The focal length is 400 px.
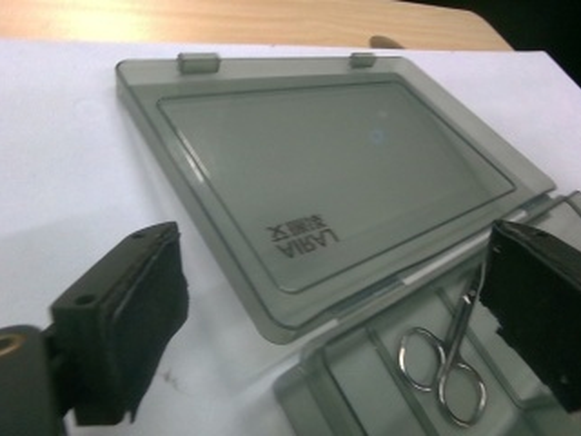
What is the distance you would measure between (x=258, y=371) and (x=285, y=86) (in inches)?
6.08

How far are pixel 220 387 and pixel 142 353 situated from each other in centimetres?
6.1

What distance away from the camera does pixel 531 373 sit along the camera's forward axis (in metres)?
0.182

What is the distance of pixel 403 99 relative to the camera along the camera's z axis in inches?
10.59

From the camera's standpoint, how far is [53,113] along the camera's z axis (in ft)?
0.504

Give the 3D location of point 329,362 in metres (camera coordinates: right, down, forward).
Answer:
(0.014, 0.053, 0.145)

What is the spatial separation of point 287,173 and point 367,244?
0.050 meters

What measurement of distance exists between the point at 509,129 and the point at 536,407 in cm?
22.0

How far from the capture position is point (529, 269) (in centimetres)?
7.3

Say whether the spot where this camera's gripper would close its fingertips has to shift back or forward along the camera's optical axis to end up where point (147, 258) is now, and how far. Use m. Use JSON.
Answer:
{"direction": "back", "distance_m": 0.034}

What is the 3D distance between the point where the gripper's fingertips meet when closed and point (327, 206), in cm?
7.4

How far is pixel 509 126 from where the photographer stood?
317mm

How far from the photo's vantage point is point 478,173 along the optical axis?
25.7 centimetres

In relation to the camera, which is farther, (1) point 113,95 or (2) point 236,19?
(2) point 236,19

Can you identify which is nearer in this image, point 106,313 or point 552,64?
point 106,313

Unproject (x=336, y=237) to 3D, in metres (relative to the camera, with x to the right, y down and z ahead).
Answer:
(0.021, 0.009, 0.179)

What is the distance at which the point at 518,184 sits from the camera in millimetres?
271

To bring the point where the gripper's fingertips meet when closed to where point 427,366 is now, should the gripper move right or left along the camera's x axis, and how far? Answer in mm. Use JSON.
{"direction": "right", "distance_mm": 45}

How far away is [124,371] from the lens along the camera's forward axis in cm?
6.4

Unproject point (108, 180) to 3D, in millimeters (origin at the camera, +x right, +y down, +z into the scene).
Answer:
(-68, -14, 148)

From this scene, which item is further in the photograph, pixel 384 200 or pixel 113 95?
pixel 384 200

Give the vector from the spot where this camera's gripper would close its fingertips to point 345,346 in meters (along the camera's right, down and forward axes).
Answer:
(0.010, 0.042, 0.037)

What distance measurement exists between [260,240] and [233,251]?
0.64 inches

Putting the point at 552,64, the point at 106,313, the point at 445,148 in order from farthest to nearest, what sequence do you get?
the point at 552,64 → the point at 445,148 → the point at 106,313

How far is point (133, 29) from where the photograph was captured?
23.3cm

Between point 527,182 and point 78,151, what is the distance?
0.922ft

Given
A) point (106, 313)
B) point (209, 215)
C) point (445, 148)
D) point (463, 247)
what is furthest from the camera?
point (445, 148)
